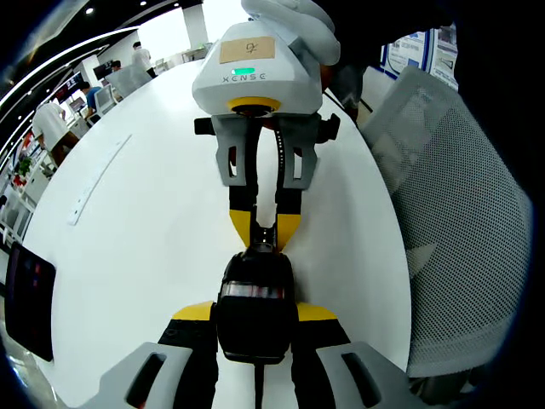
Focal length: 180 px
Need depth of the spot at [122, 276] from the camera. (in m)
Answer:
0.177
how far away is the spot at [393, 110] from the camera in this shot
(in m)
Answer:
0.226
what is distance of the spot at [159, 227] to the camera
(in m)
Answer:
0.214
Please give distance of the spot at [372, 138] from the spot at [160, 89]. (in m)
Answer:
0.964
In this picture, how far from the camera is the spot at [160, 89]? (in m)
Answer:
0.644
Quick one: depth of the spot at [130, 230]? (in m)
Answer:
0.214
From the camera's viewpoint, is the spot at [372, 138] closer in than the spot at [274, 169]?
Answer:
nope
